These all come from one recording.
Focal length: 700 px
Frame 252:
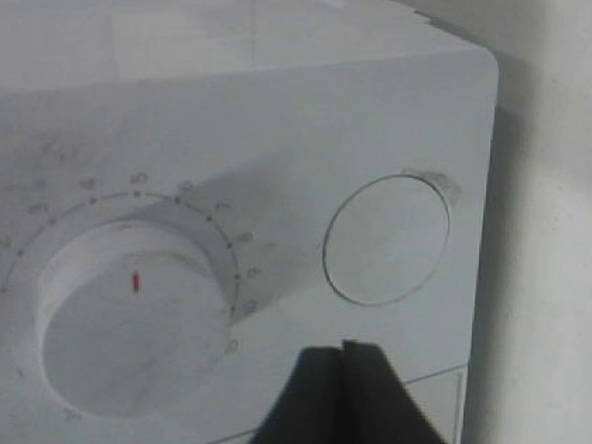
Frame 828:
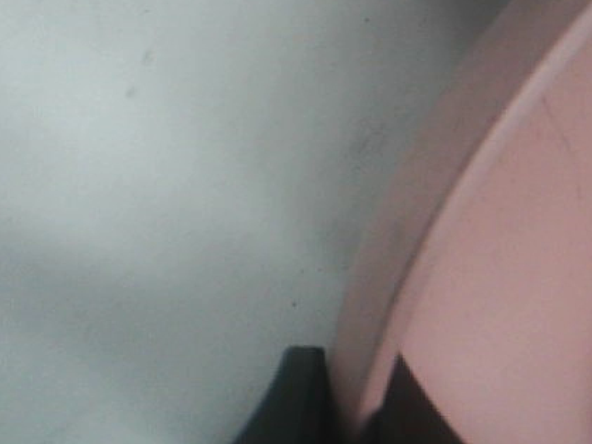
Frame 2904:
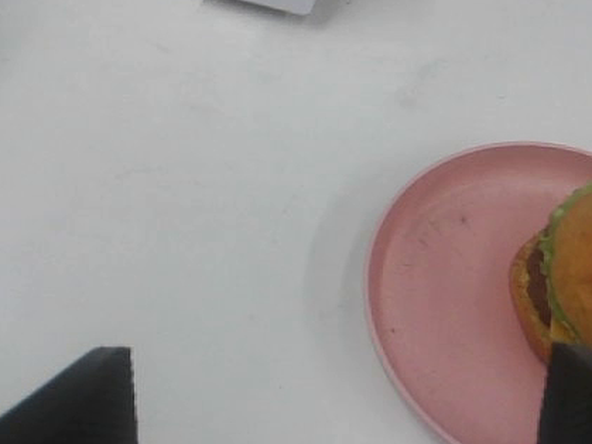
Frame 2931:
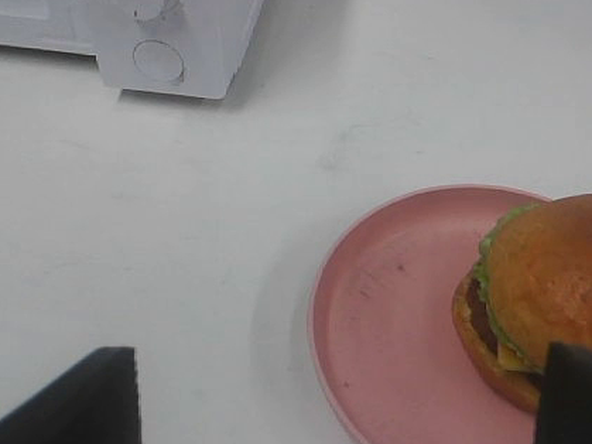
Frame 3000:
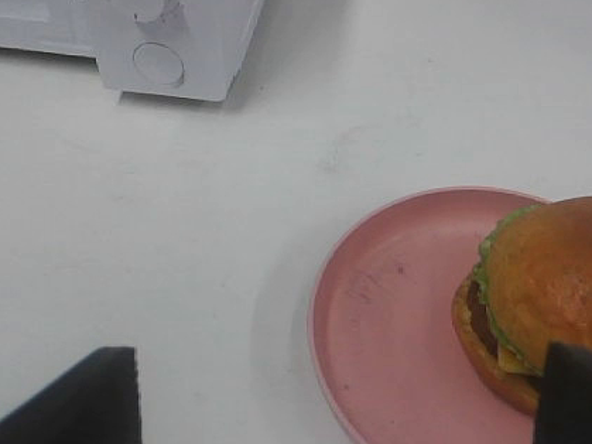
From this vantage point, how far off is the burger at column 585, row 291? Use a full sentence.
Measured from the camera, the burger at column 585, row 291 is 31.9 cm away.
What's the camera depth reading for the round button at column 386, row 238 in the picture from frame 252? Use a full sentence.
The estimated depth of the round button at column 386, row 238 in the picture from frame 252 from the camera is 17.3 cm.
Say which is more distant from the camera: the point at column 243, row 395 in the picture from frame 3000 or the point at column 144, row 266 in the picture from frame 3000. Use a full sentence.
Of the point at column 243, row 395 in the picture from frame 3000 and the point at column 144, row 266 in the picture from frame 3000, the more remote from the camera is the point at column 144, row 266 in the picture from frame 3000.
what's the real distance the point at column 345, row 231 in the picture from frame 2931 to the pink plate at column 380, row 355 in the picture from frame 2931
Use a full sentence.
The point at column 345, row 231 in the picture from frame 2931 and the pink plate at column 380, row 355 in the picture from frame 2931 are 9.7 cm apart.
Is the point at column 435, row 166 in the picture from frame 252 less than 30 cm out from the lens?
Yep.
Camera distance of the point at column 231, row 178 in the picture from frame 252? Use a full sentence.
Measured from the camera, the point at column 231, row 178 in the picture from frame 252 is 15.1 cm away.
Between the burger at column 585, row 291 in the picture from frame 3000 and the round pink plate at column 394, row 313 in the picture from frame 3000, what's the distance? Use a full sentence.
Measured point to point, the burger at column 585, row 291 in the picture from frame 3000 and the round pink plate at column 394, row 313 in the picture from frame 3000 are 12.4 cm apart.
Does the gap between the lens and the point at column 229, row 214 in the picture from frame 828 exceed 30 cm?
Nope.
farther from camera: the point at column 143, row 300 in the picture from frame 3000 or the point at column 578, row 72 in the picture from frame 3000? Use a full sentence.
When the point at column 143, row 300 in the picture from frame 3000 and the point at column 578, row 72 in the picture from frame 3000 are compared by camera distance, the farther is the point at column 578, row 72 in the picture from frame 3000.
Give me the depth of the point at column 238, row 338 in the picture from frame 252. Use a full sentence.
The camera is separated from the point at column 238, row 338 in the picture from frame 252 by 16.9 cm.
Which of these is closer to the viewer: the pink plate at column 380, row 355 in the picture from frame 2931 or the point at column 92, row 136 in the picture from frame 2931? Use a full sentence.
Between the pink plate at column 380, row 355 in the picture from frame 2931 and the point at column 92, row 136 in the picture from frame 2931, the one that comes first in depth is the pink plate at column 380, row 355 in the picture from frame 2931.
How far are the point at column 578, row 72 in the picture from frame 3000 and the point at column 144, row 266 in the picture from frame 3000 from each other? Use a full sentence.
The Euclidean distance from the point at column 578, row 72 in the picture from frame 3000 to the point at column 144, row 266 in the picture from frame 3000 measures 38.9 cm.
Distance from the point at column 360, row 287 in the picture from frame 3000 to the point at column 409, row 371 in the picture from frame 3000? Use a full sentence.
The distance from the point at column 409, row 371 in the picture from frame 3000 to the point at column 360, row 287 in the picture from frame 3000 is 6.0 cm.
